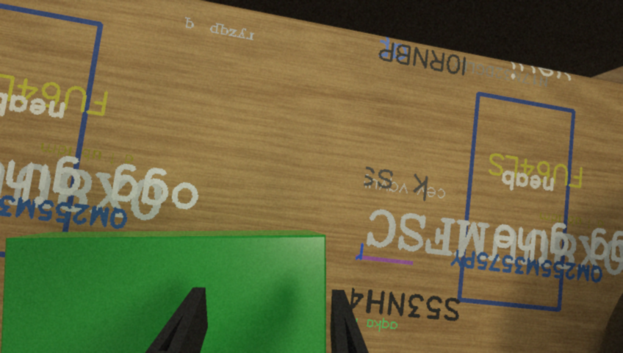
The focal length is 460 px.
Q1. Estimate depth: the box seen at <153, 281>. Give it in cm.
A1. 14.9 cm

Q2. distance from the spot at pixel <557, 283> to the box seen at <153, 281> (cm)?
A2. 18.1 cm

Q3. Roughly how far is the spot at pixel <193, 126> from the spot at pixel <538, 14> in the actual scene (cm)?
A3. 70.2 cm

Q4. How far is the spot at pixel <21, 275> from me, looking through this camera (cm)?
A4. 14.2 cm

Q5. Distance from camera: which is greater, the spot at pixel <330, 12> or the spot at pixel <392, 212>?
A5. the spot at pixel <330, 12>

